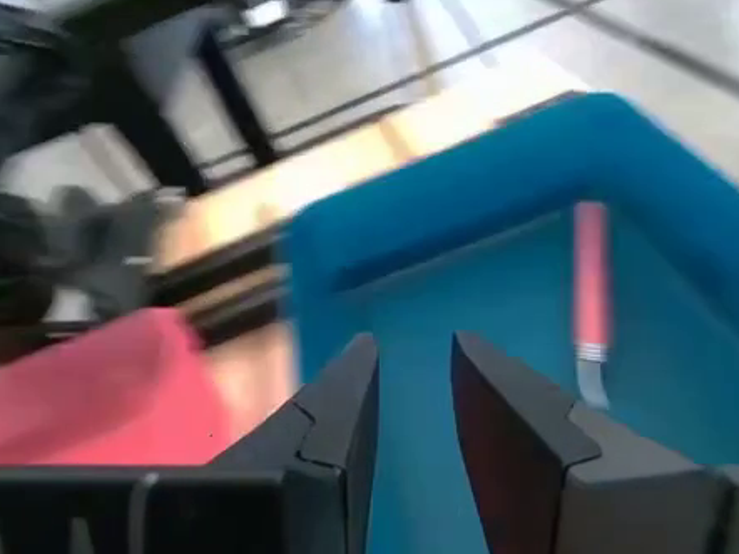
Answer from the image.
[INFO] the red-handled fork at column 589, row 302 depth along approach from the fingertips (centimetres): 12.7
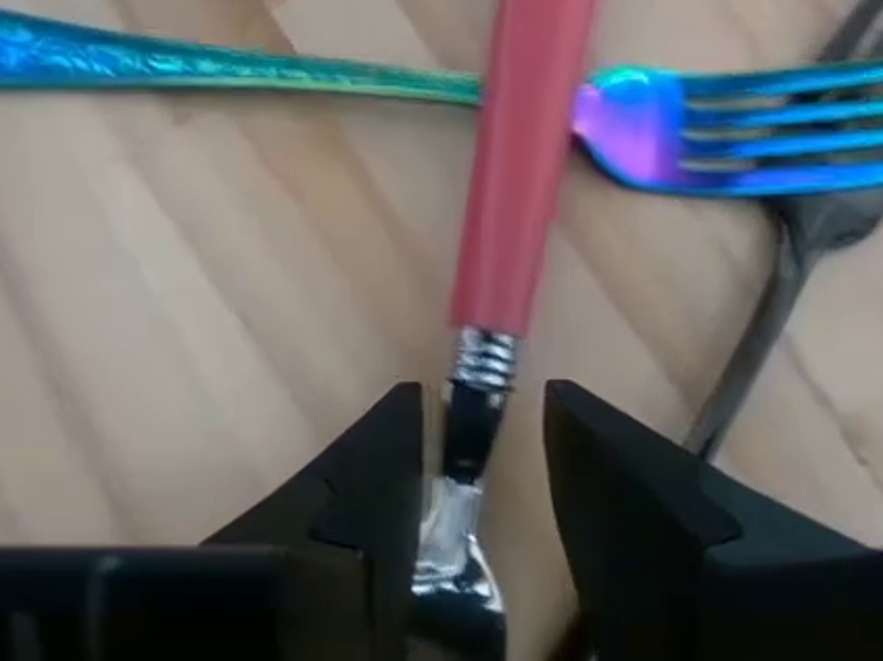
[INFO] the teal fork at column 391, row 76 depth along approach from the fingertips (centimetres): 3.8
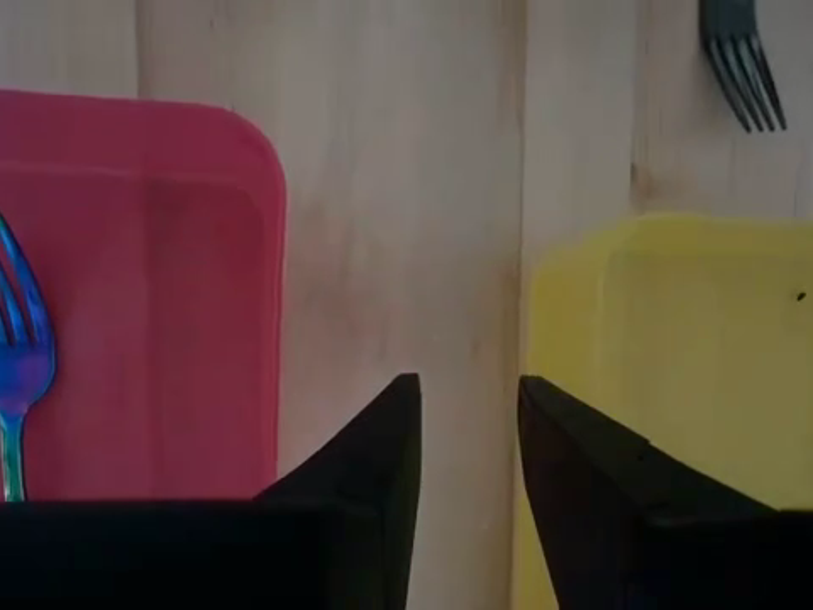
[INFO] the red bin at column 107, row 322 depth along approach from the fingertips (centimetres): 8.1
